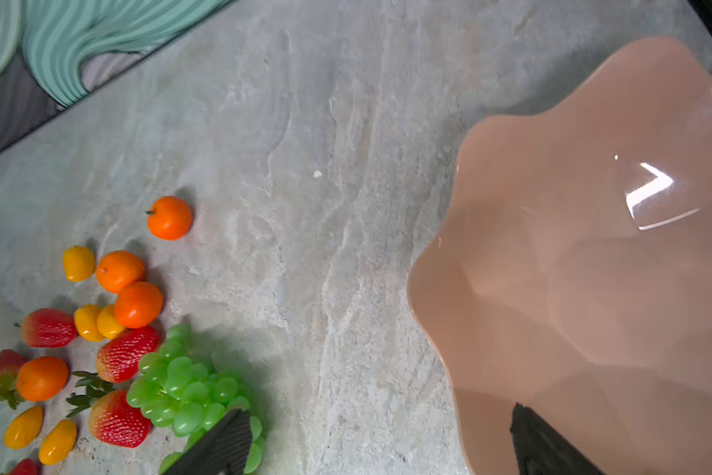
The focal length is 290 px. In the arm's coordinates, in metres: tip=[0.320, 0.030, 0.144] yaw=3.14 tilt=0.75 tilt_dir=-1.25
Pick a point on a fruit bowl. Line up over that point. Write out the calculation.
Fruit bowl: pixel (596, 289)
Going straight down, the gripper lands at: (426, 372)
Error right in the image ≈ 0.120 m
Error up in the image ≈ 0.056 m
Image right, in the arm's axes = (cos(yaw), sin(yaw)) = (cos(3.14), sin(3.14)) = (-1.000, 0.002)
Image up, in the arm's axes = (-sin(yaw), cos(yaw)) = (-0.002, -1.000)
Move = error right × image right + error up × image up = 0.120 × (-1.000, 0.002) + 0.056 × (-0.002, -1.000) = (-0.120, -0.056) m
Target = tip + move = (0.320, 0.030) + (-0.120, -0.056) = (0.200, -0.026) m
Distance to move = √((-0.120)² + (-0.056)²) = 0.132 m
Lined up already (within 0.02 m)? 0.132 ≥ 0.02, so no
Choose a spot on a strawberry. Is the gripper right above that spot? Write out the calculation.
Strawberry: pixel (118, 356)
Going straight down, the gripper lands at: (426, 372)
Error right in the image ≈ -0.287 m
Error up in the image ≈ 0.006 m
Image right, in the arm's axes = (cos(yaw), sin(yaw)) = (cos(3.14), sin(3.14)) = (-1.000, 0.002)
Image up, in the arm's axes = (-sin(yaw), cos(yaw)) = (-0.002, -1.000)
Move = error right × image right + error up × image up = -0.287 × (-1.000, 0.002) + 0.006 × (-0.002, -1.000) = (0.287, -0.007) m
Target = tip + move = (0.320, 0.030) + (0.287, -0.007) = (0.607, 0.023) m
Distance to move = √(0.287² + (-0.007)²) = 0.287 m
Lined up (within 0.02 m)? 0.287 ≥ 0.02, so no
